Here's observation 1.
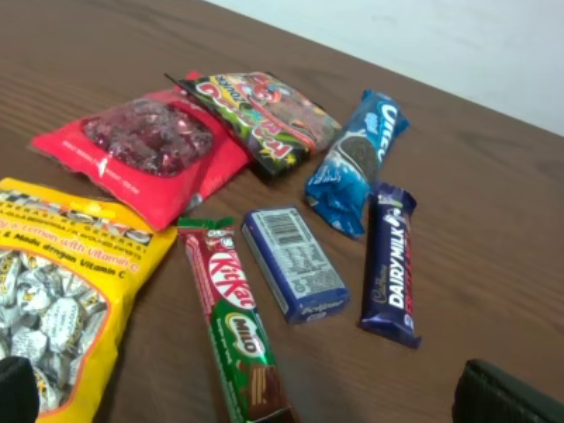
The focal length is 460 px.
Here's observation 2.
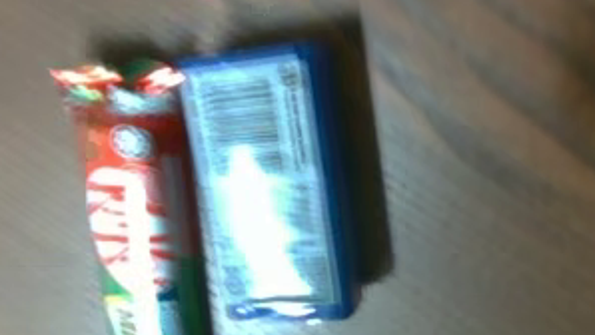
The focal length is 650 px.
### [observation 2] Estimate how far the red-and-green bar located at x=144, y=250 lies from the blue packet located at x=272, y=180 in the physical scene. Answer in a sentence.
The blue packet located at x=272, y=180 and the red-and-green bar located at x=144, y=250 sit about 5.2cm from each other.

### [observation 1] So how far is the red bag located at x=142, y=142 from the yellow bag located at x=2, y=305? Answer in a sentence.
A straight line from the red bag located at x=142, y=142 to the yellow bag located at x=2, y=305 would be 13.8cm long.

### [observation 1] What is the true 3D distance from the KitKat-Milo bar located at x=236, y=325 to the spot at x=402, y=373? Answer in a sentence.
A straight line from the KitKat-Milo bar located at x=236, y=325 to the spot at x=402, y=373 would be 10.9cm long.

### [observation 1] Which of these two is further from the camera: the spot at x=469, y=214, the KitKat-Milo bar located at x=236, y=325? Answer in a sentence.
Between the KitKat-Milo bar located at x=236, y=325 and the spot at x=469, y=214, the one that lies farther from the camera is the spot at x=469, y=214.

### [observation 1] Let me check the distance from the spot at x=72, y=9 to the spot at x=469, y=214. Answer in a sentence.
Measured in 3D, the distance from the spot at x=72, y=9 to the spot at x=469, y=214 is 43.9cm.

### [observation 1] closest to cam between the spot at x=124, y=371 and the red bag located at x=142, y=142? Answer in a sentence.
Looking at the spot at x=124, y=371 and the red bag located at x=142, y=142, the camera sits closer to the spot at x=124, y=371.

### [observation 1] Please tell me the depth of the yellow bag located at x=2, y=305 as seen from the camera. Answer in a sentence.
The camera is separated from the yellow bag located at x=2, y=305 by 19.9cm.

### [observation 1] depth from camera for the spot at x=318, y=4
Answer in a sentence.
The spot at x=318, y=4 has a depth from the camera of 58.3cm.

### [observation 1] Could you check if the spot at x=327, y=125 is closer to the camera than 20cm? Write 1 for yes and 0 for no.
0

